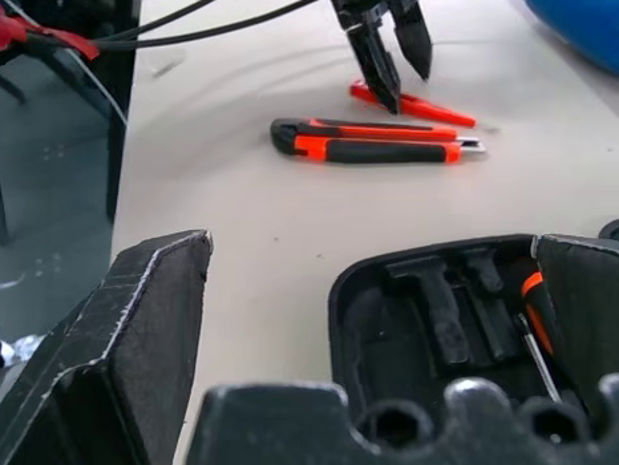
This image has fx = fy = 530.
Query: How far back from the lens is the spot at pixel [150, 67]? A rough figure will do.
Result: 48 cm
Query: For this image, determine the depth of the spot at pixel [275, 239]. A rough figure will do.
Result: 33 cm
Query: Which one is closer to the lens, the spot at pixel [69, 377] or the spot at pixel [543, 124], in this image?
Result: the spot at pixel [69, 377]
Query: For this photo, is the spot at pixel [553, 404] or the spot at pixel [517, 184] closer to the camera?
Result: the spot at pixel [553, 404]
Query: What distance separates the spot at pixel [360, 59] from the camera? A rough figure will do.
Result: 40 cm
